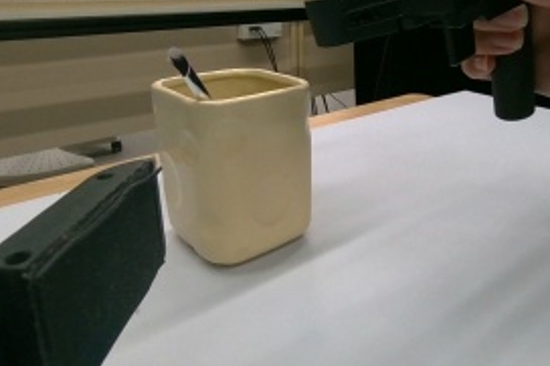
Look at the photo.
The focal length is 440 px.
Before the grasp: does the cup at 231,170 fit within a 4 centimetres grip aperture? (Y/N)
Answer: N
If I'm looking through this camera, how far away is the cup at 231,170? No need to be exact.
Answer: 25 centimetres
